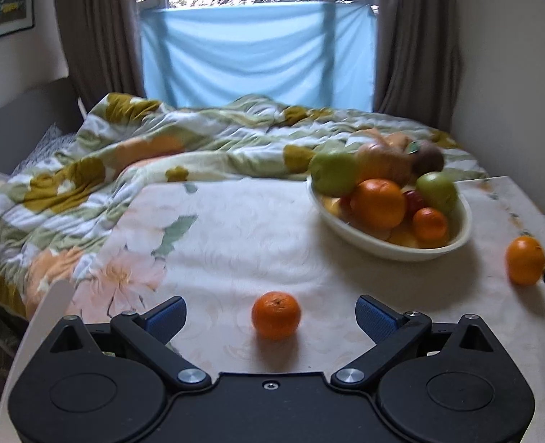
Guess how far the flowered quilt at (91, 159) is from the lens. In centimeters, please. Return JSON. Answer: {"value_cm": 73}
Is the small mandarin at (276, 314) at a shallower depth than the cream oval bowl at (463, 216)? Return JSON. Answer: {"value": true}
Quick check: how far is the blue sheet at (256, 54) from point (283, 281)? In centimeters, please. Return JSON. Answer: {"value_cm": 139}
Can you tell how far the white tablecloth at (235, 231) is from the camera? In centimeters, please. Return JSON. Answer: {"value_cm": 27}
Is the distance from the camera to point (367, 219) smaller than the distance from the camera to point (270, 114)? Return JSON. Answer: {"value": true}
